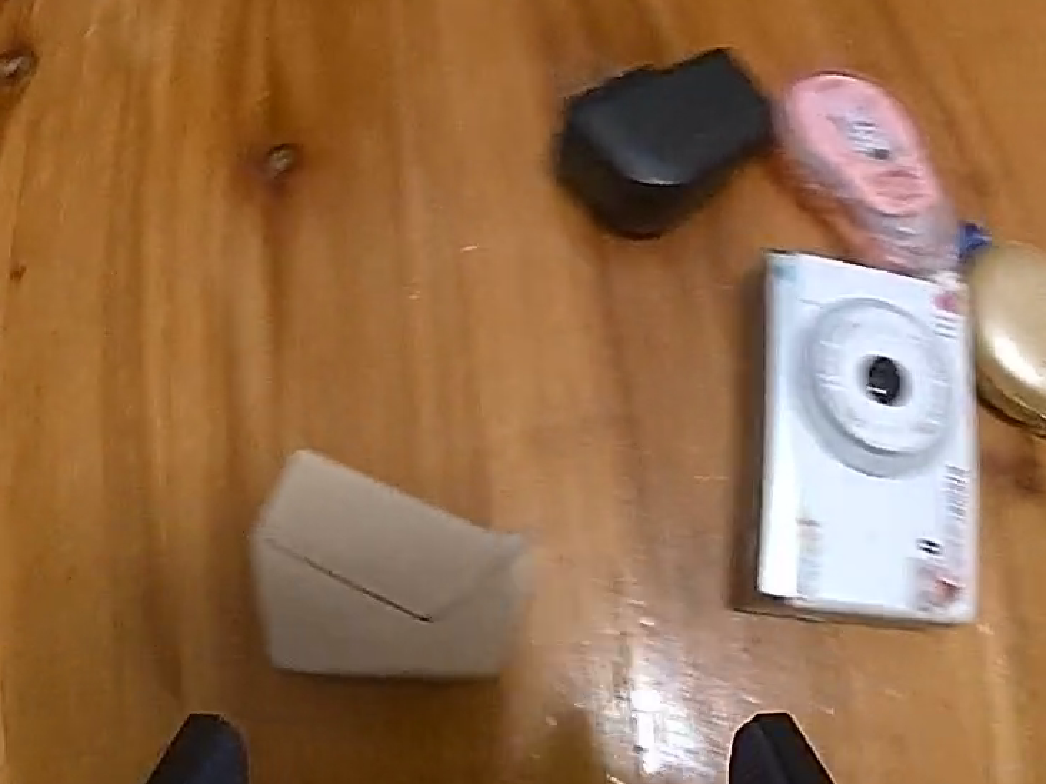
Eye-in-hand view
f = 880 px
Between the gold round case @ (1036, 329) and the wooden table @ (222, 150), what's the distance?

23.8cm

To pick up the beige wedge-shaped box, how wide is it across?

4.0cm

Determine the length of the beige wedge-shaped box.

5.8cm

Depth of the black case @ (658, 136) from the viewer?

20.8cm

